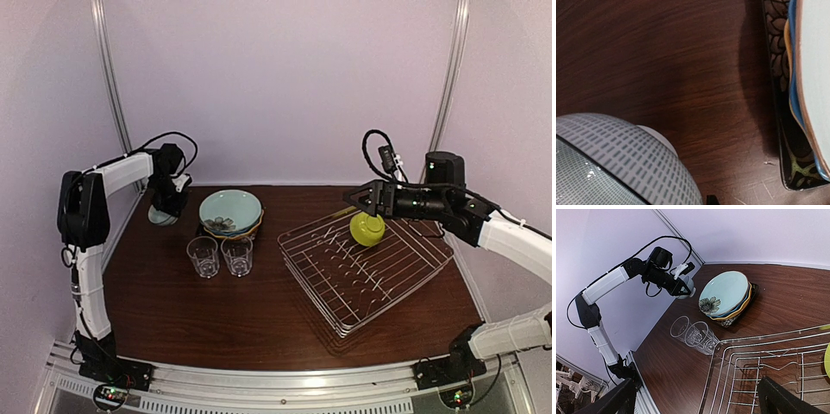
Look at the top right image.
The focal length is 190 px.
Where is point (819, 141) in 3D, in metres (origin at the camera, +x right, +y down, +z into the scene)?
(0.066, 0.020, 0.083)

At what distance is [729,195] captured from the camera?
0.168m

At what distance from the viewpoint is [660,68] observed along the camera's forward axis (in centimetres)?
16.1

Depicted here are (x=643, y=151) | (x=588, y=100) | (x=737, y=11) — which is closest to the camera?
(x=643, y=151)

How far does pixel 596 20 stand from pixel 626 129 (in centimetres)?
14.7

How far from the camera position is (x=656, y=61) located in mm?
161

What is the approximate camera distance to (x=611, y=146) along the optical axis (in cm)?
6.4

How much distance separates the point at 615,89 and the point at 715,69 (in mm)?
94

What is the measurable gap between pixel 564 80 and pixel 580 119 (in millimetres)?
148

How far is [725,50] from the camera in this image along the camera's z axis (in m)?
0.151

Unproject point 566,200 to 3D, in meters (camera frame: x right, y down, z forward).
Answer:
(-0.090, 0.069, 0.102)

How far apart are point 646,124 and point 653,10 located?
0.104 metres

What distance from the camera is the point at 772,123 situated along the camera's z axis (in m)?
0.153

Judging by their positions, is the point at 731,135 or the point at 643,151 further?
the point at 731,135

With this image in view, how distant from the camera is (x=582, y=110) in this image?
0.590 ft

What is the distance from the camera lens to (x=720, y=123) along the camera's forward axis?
16.0cm

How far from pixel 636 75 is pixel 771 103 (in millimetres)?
120

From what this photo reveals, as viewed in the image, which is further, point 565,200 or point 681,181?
point 565,200

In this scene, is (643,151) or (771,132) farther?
(771,132)

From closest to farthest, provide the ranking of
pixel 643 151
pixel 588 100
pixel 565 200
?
pixel 643 151
pixel 565 200
pixel 588 100

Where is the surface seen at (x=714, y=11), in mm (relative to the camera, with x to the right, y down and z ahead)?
(18, -77, 147)

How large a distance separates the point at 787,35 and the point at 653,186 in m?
0.114

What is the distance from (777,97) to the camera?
0.420 ft
